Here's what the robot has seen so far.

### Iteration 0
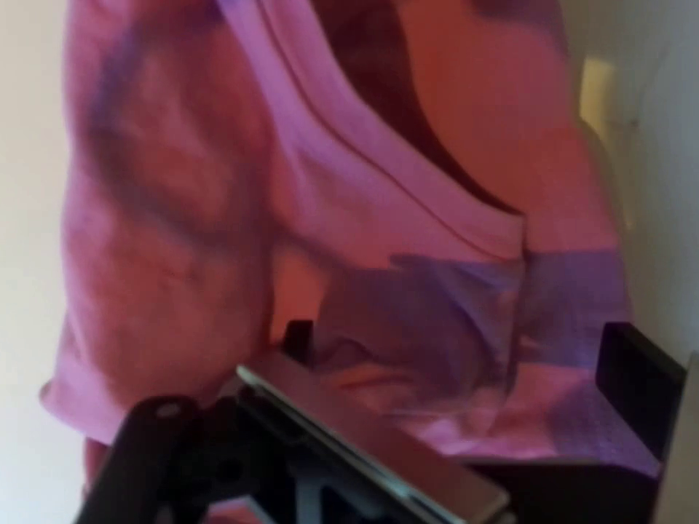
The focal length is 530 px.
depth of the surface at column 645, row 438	0.14 meters.
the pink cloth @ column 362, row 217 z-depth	0.16 meters.
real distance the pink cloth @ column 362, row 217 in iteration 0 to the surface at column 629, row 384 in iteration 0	0.09 meters.

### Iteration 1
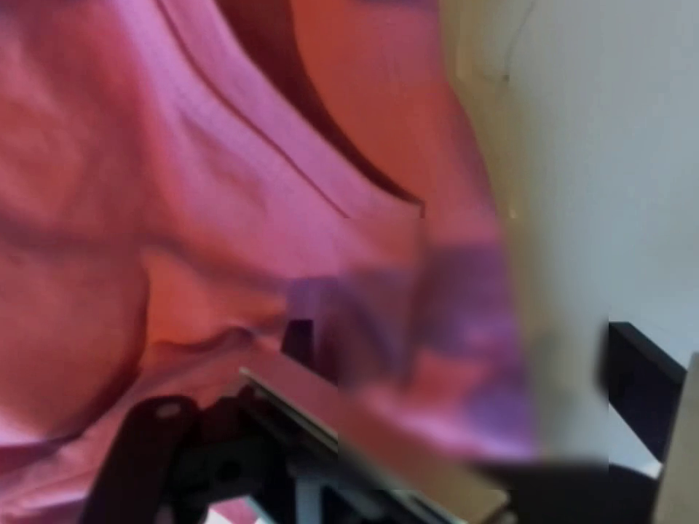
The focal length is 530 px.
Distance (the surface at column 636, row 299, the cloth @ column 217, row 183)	0.14 meters.
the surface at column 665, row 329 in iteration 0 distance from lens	0.18 meters.
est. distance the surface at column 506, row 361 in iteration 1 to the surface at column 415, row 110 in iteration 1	0.08 meters.
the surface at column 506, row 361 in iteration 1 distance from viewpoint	0.17 meters.
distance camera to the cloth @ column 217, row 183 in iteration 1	0.16 meters.
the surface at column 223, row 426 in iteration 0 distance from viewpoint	0.11 meters.
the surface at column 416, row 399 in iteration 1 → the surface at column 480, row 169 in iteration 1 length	0.07 meters.
